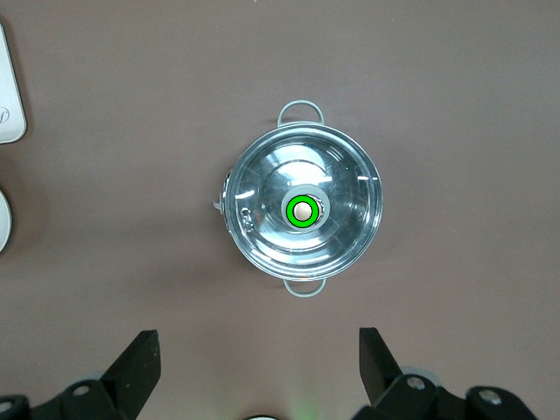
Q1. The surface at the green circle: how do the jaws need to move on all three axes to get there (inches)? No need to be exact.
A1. 2 in to the right, 1 in up and 12 in forward from the fingertips.

